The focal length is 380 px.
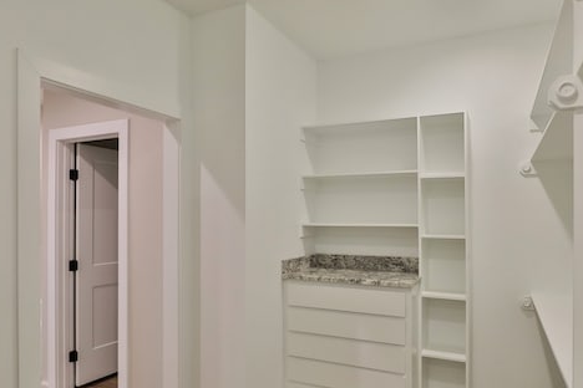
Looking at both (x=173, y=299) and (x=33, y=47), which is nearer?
(x=33, y=47)

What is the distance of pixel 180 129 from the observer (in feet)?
8.33

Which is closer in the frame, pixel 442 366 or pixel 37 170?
pixel 37 170

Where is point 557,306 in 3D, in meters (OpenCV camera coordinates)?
(1.61, 0.68, 2.11)

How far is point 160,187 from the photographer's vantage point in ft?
9.03

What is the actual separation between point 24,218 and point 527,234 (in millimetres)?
2835

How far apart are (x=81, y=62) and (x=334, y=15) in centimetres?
151

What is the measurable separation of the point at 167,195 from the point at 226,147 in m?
0.51

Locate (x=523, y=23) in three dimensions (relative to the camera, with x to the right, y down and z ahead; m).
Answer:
(1.58, -1.16, 2.49)

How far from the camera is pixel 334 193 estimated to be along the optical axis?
3.11 meters

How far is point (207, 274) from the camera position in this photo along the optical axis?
246 centimetres

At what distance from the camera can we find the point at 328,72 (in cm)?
324

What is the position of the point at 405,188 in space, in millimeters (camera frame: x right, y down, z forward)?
(877, -40, 2823)

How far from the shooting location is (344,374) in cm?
244

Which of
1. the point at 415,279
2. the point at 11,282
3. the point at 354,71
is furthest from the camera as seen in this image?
the point at 354,71

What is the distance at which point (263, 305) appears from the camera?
248 centimetres

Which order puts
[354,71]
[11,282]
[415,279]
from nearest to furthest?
[11,282] → [415,279] → [354,71]

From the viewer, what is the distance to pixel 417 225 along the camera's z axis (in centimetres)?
251

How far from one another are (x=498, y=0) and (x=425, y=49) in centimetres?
63

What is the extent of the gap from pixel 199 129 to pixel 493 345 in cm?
248

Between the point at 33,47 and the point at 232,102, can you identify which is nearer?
the point at 33,47

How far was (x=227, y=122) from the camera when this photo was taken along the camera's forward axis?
8.08 feet

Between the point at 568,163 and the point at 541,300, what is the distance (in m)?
0.89
